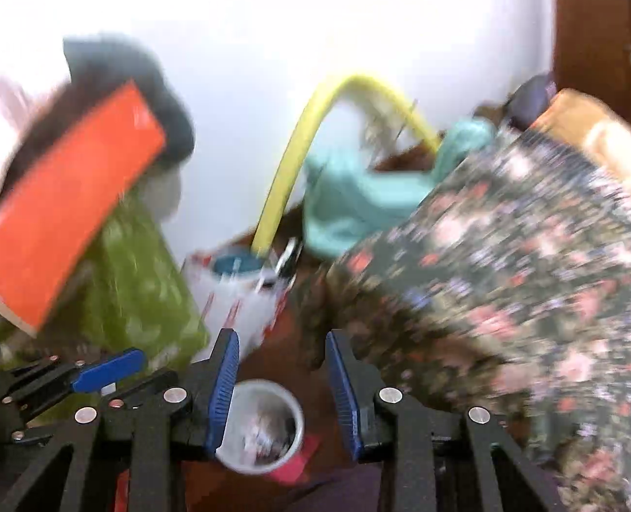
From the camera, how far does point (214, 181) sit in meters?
0.812

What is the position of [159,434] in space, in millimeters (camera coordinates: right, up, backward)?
(-37, -44, -56)

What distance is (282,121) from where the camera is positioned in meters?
0.823

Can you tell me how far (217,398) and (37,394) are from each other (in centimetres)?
14.3

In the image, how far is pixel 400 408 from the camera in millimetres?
72

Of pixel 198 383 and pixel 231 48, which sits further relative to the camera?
pixel 231 48

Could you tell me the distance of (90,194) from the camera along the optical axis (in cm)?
22.6

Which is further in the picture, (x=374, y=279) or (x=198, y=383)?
(x=374, y=279)

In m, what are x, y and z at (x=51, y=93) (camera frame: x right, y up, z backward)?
(-0.267, 0.178, -0.186)

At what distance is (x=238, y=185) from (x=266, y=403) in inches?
24.36

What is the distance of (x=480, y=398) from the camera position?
24.6 centimetres

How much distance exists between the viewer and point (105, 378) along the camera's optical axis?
148 mm

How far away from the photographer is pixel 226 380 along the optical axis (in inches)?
3.54

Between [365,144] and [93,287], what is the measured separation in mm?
1023

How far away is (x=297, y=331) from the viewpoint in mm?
497

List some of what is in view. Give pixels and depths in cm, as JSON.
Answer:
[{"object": "upright white paper cup", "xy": [262, 427], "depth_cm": 63.8}, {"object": "reddish-brown wooden floor", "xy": [287, 351], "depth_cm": 79.6}]

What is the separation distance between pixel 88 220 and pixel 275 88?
68.4 cm

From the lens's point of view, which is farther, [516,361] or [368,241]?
[368,241]
